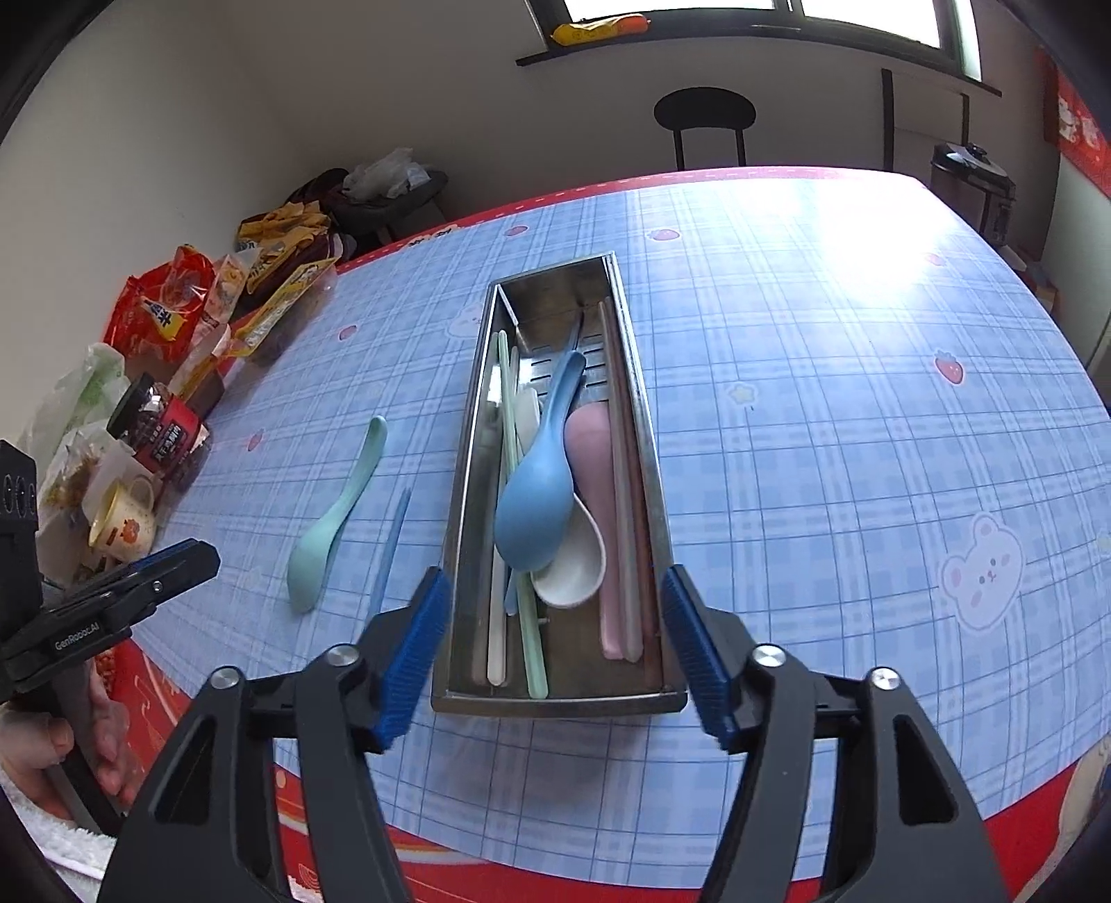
Grasp planning: width of the metal tray? [centimeters]
Answer: 9
What is the Euclidean distance between the blue spoon @ (534, 509) and the metal tray @ (538, 312)? [centimeters]
Answer: 19
Identify whichever of the metal tray and the blue spoon @ (534, 509) lies farther from the camera.
Answer: metal tray
